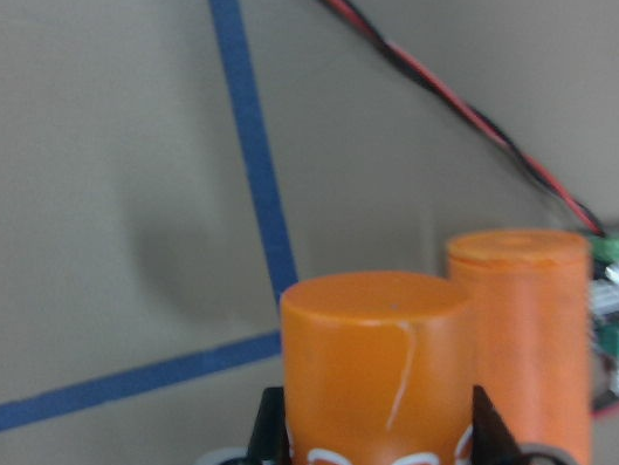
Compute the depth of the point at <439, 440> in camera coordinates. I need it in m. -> 0.122 m
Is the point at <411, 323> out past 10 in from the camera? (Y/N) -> N
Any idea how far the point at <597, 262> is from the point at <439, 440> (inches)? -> 4.6 in
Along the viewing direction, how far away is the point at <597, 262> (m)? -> 0.199 m
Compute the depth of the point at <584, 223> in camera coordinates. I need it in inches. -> 8.2 in
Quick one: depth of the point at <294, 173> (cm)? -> 19.3 cm
